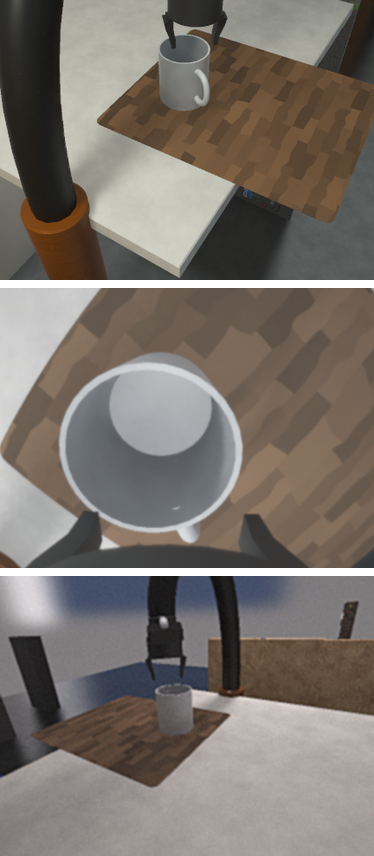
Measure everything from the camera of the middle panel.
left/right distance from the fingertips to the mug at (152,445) 1.6cm left
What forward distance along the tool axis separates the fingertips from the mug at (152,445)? 11.8cm
